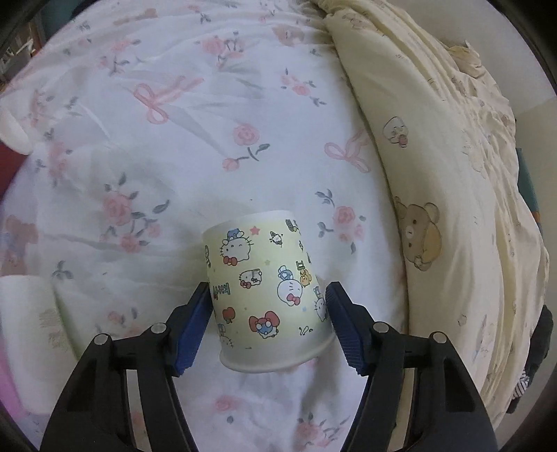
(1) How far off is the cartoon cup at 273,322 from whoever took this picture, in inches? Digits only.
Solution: 3.3
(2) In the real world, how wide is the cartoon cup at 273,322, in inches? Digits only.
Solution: 2.0
